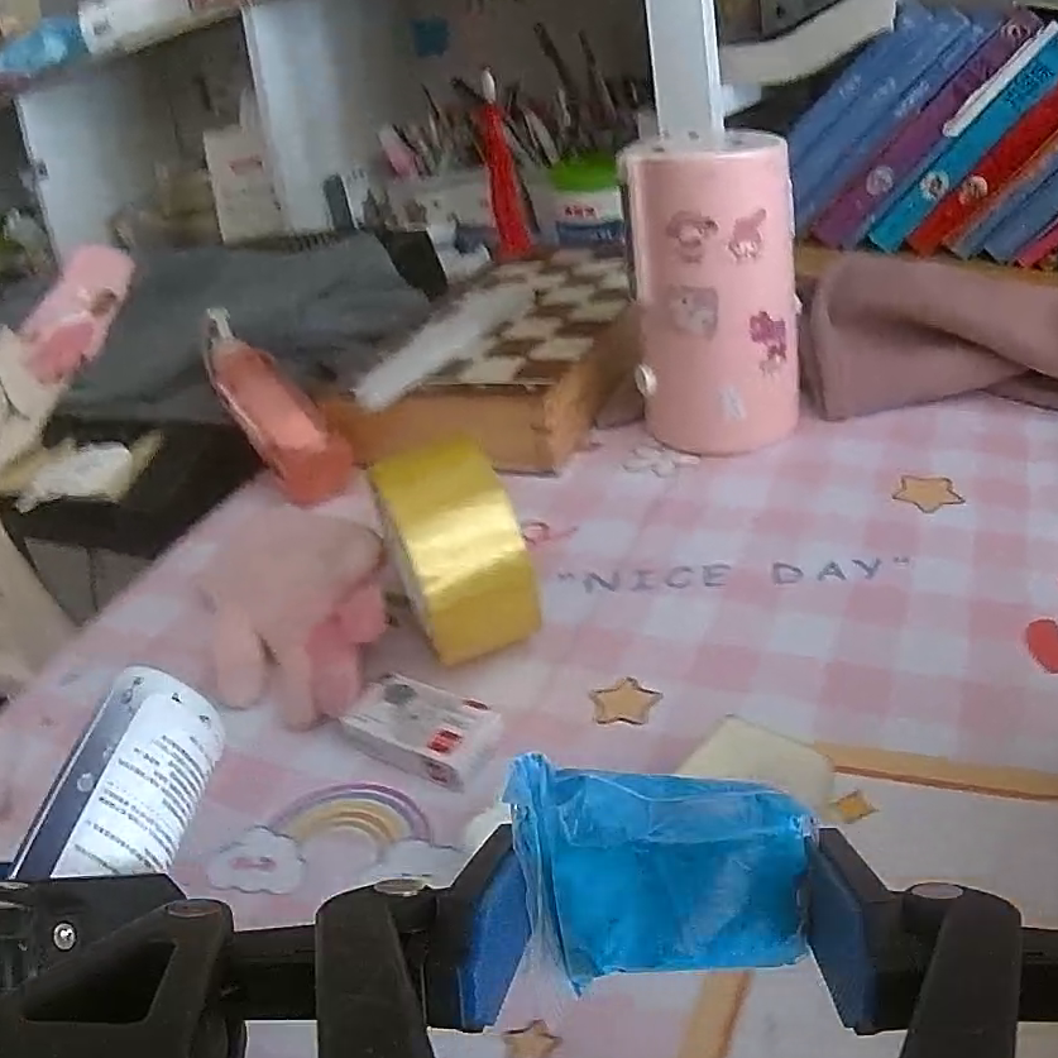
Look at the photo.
If someone said the blue packet seen at (x=642, y=869) is to the right of the gold tape roll in this photo, would they be wrong?
A. no B. yes
Answer: A
Someone faces the lens and wants the gold tape roll. Starting from the blue packet seen at (x=642, y=869), which way should they reach, their left or right?
A. left B. right
Answer: B
If y counts upward from the bottom of the image, does max(y of the gold tape roll, y of the blue packet seen at (x=642, y=869)) equal the y of the gold tape roll?
A. yes B. no
Answer: A
Under the rule 'ignore the blue packet seen at (x=642, y=869) unless it is the nearer of it and the gold tape roll to the lens', is the blue packet seen at (x=642, y=869) ignored?
A. no B. yes
Answer: A
If a spotlight crossed the photo starting at the right edge, would it light the pink cylinder seen at (x=705, y=201) after or before lighting the centre?
A. before B. after
Answer: A
If this photo were mirrored side-to-side, on which side of centre would the pink cylinder seen at (x=705, y=201) be: left or right?
A. right B. left
Answer: B
